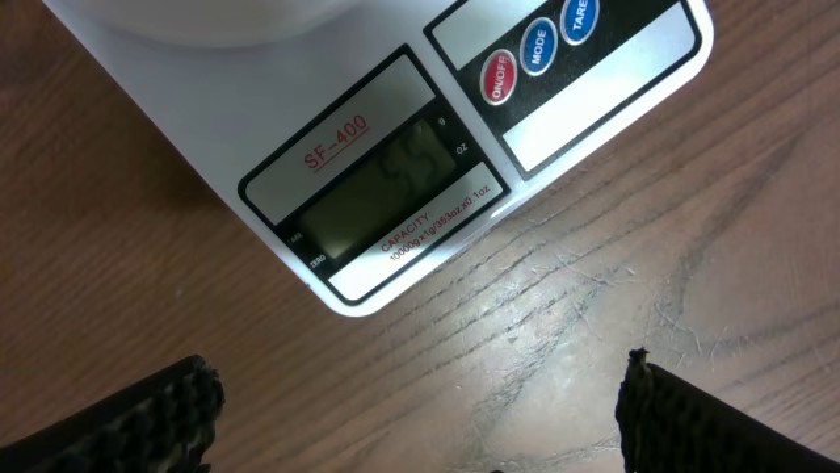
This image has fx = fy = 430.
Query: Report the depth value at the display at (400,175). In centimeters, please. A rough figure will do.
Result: About 14 centimeters from the camera.
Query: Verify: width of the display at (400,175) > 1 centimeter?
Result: yes
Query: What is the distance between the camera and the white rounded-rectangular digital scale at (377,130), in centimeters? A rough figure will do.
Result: Estimated at 13 centimeters.
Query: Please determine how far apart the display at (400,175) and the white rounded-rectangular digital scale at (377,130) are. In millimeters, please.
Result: 16 millimeters
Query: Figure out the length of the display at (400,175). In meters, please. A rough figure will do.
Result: About 0.05 meters.
